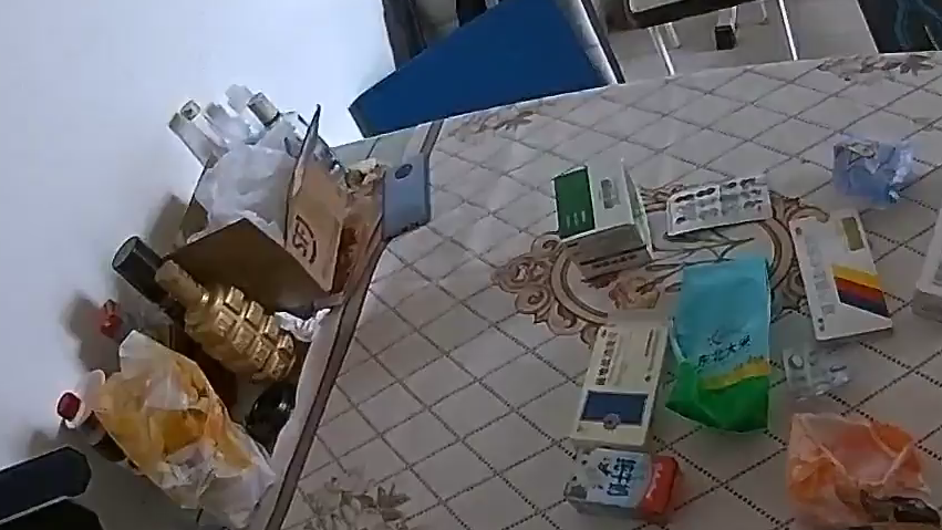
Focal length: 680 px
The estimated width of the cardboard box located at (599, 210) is 8.5cm.
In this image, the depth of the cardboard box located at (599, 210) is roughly 64.1cm.
